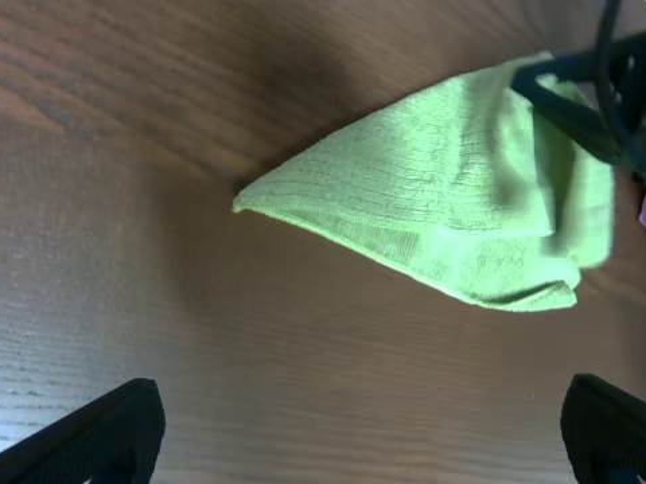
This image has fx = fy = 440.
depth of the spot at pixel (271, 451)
About 26.1 cm.
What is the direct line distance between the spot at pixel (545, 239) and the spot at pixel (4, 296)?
About 36.1 cm.
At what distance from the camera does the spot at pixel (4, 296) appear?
About 21.5 cm.
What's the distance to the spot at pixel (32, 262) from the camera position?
About 22.1 cm.
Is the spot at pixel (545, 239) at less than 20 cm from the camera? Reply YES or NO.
NO.
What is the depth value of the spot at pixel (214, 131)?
About 26.1 cm.
